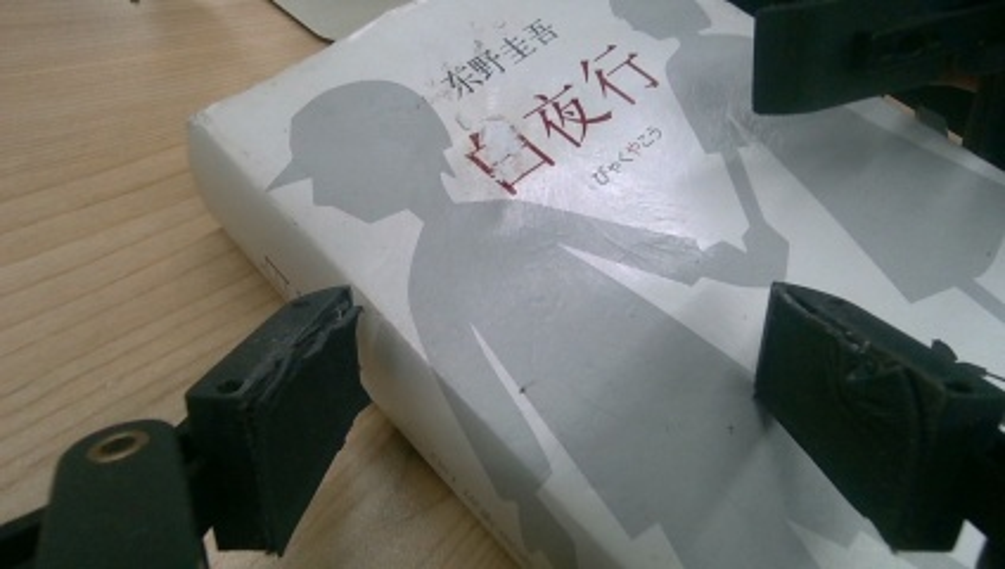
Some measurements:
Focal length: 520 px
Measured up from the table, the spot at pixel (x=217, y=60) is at 0.0cm.
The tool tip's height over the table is 4.0cm.
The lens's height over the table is 12.7cm.
